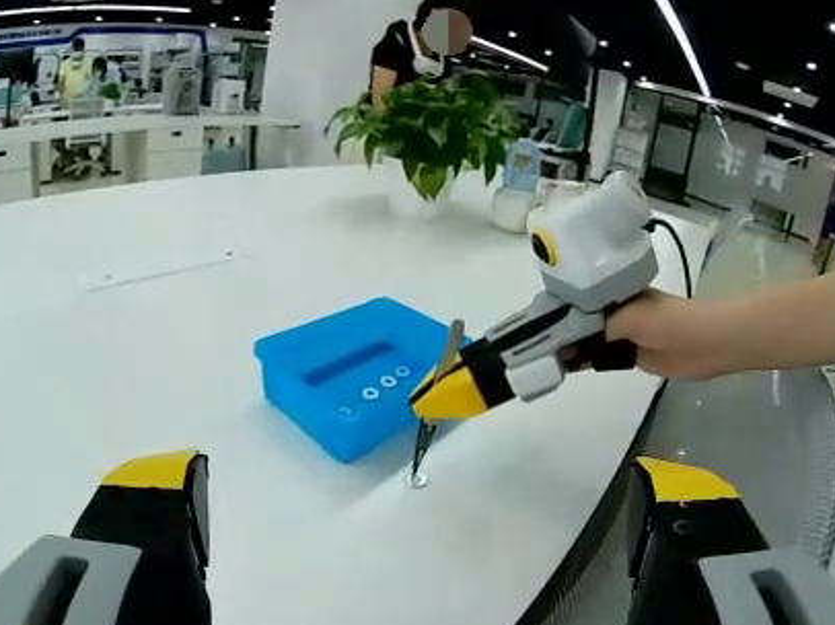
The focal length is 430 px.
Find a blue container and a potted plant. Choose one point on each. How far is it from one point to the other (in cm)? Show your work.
Blue container: pixel (342, 371), depth ≈ 39.8 cm
Potted plant: pixel (447, 128), depth ≈ 82.5 cm
Offset across the image ≈ 37.6 cm
Depth offset = 82.5 - 39.8 = 42.7 cm
Total distance = √(offset across the image² + depth offset²) = √(37.6² + 42.7²) = 56.9 cm
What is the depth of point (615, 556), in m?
0.253
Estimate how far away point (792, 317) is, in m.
0.200
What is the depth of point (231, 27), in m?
4.775
